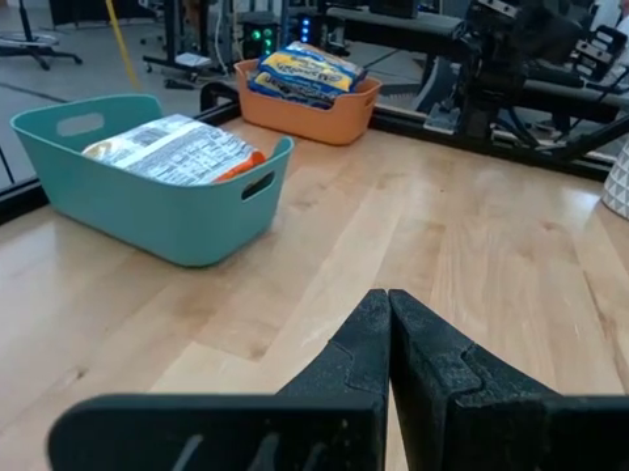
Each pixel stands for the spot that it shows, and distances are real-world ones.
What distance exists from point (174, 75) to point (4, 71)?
1.296m

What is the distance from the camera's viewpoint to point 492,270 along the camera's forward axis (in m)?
0.378

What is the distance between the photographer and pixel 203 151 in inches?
14.50

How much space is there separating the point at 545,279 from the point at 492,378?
0.363m

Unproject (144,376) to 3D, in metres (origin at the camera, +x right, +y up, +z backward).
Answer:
(-0.096, -0.080, -0.247)

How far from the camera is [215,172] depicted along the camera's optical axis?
357 mm

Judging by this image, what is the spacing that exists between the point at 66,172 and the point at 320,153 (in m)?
0.324

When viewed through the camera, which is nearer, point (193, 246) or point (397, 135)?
point (193, 246)

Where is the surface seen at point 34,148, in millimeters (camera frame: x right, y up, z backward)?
(-208, 65, -332)

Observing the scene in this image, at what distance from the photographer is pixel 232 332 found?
283 mm

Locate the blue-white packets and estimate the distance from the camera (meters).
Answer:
(176, 141), 0.366 meters

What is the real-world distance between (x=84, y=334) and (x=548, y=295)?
35.4cm

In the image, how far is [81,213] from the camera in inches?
13.94

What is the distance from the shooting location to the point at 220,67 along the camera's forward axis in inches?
164.60

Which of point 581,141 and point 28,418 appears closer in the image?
point 28,418

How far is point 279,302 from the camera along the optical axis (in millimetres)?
313

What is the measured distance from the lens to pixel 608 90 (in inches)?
36.22

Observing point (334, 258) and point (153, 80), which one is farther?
point (153, 80)
